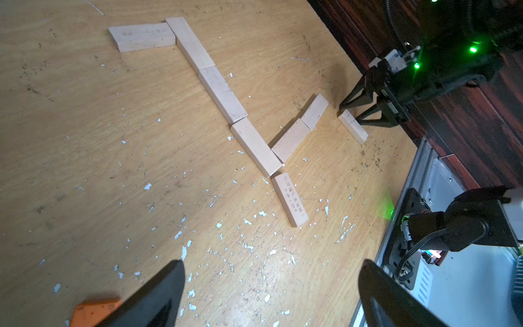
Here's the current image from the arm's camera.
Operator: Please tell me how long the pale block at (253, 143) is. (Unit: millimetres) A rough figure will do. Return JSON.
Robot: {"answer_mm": 90}
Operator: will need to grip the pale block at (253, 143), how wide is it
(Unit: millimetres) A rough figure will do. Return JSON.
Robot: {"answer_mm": 32}
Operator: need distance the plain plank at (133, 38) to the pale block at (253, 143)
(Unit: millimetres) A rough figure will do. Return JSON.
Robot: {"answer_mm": 205}
